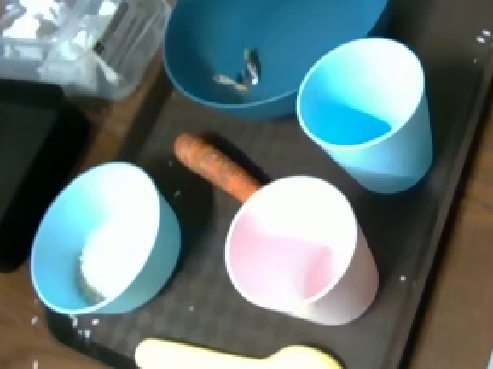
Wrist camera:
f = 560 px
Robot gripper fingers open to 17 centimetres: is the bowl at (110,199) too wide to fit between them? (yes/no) no
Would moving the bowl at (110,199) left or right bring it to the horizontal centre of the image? right
